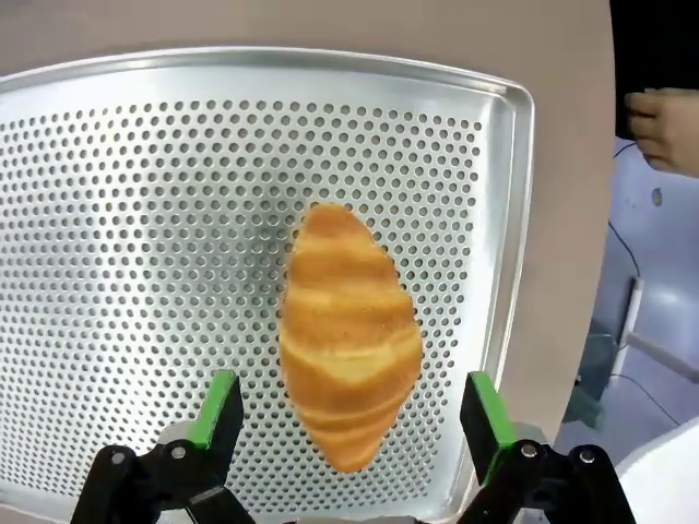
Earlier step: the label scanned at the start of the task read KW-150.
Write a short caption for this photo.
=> Gripper reaching toward a pastry on a metal tray
How do the spot at pixel (x=573, y=110) and the spot at pixel (x=362, y=510) compare, which is closer to the camera?
=> the spot at pixel (x=573, y=110)
Judging from the image, how far is the perforated tray seen at (x=130, y=218) from the spot at pixel (x=238, y=238)?
=> about 58 mm
Relative to the perforated tray seen at (x=130, y=218), how far back does the spot at pixel (x=674, y=205) sit?
=> about 1179 mm
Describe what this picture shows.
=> A golden-brown croissant-shaped pastry lies on a perforated metal tray, with two black and green gripper jaws at the bottom edge and part of a person's hand at the upper right.
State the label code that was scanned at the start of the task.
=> KW-150
